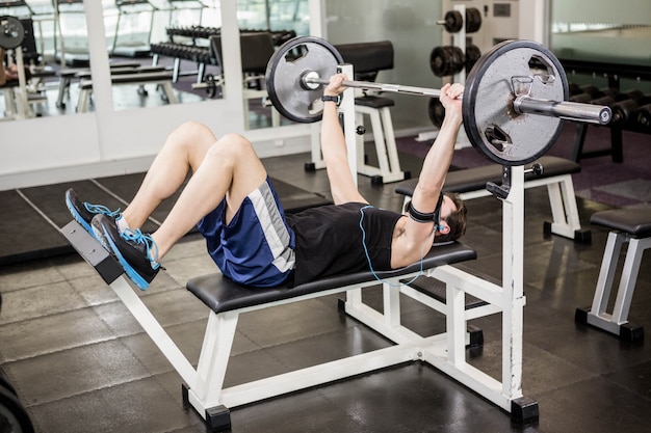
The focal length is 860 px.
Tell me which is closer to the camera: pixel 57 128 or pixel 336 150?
pixel 336 150

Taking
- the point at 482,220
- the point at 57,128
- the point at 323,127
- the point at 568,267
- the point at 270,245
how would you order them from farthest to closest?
1. the point at 57,128
2. the point at 482,220
3. the point at 568,267
4. the point at 323,127
5. the point at 270,245

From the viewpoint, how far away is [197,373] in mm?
2662

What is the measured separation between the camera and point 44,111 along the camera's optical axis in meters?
5.88

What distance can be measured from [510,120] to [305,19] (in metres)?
4.43

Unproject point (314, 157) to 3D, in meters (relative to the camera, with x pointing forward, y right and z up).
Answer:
(6.09, -0.08, 0.42)

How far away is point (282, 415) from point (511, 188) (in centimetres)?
98

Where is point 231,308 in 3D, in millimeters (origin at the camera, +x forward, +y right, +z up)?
(2549, -278, -274)

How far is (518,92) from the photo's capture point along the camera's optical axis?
225 centimetres

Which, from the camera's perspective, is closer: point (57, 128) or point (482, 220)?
point (482, 220)

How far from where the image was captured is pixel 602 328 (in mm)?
3186

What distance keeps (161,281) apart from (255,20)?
2.97 meters

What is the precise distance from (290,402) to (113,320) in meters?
1.09

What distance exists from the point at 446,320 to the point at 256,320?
2.55ft

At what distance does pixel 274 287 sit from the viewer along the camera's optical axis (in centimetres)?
266

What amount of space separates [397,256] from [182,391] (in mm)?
832

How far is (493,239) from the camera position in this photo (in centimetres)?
434

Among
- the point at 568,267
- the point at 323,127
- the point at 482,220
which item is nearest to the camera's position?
the point at 323,127

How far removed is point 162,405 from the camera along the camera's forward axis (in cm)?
277

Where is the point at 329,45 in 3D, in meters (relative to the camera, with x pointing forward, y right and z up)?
(3.29, 0.01, 0.65)

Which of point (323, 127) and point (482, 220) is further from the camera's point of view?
point (482, 220)

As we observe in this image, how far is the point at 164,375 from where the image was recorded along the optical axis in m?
2.99

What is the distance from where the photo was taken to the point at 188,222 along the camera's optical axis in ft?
8.51
